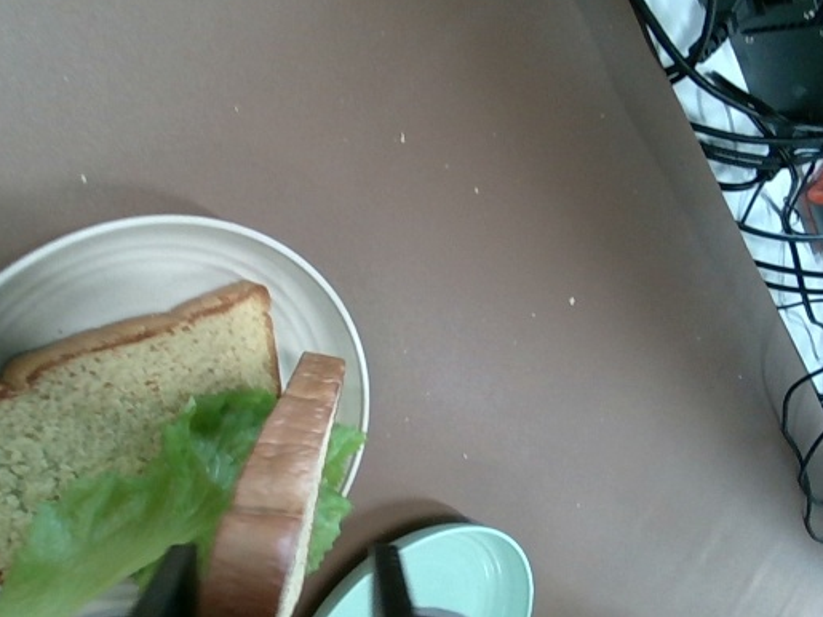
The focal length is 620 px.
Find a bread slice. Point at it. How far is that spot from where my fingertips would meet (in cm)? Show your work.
Where the fingertips would meet: pixel (284, 578), depth ≈ 16.4 cm
Bread slice: pixel (82, 405), depth ≈ 24.2 cm
Ahead = object depth − fingertip depth = 24.2 − 16.4 = 7.8 cm
Right of the fingertips ≈ -8.4 cm
Down from the fingertips ≈ -3.8 cm
Straight-line distance = √(ahead² + right² + down²) = √(7.8² + (-8.4)² + (-3.8)²) = 12.1 cm
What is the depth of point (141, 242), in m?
0.245
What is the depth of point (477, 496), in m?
0.427
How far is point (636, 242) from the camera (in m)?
0.435
